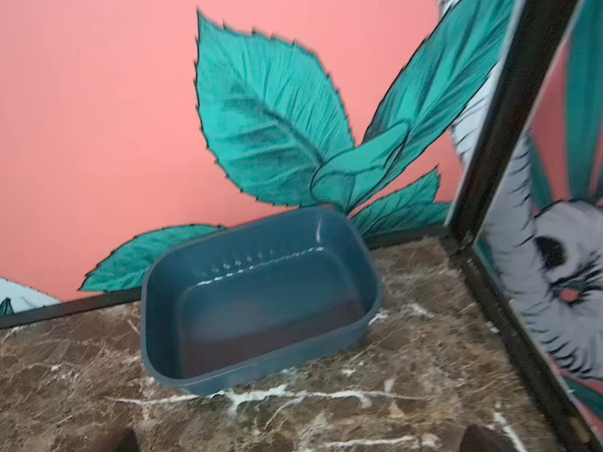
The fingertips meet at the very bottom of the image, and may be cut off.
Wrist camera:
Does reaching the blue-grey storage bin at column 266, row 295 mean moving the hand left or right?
Left

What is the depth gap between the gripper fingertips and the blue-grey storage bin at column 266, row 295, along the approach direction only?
0.282 m

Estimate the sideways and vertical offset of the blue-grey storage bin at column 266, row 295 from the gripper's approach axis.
Left: 0.036 m, down: 0.135 m

